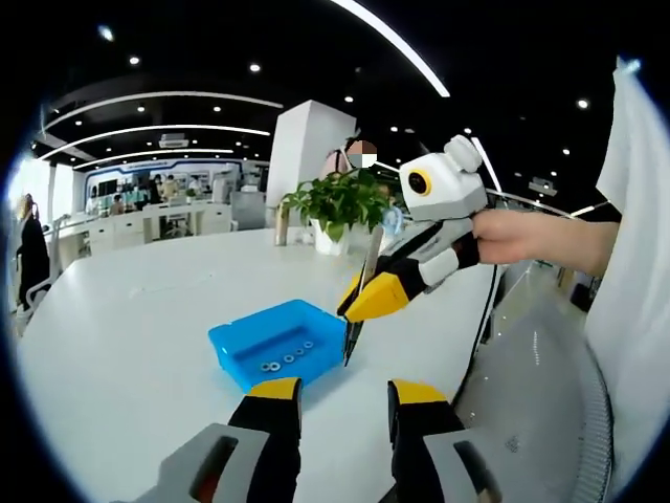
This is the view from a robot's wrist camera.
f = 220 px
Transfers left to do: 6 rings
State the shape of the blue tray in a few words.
Roughly rectangular
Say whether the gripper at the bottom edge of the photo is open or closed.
It is open
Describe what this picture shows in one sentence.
A person holds a white, black and yellow gripper device with tweezers beside a blue tray of small rings on a white table, with a potted plant and an office in the background.
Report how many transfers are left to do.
There are 6 rings left to transfer.
Check which of the tweezers at x=353, y=336 and the spot at pixel x=235, y=125 is farther from the camera.
the spot at pixel x=235, y=125
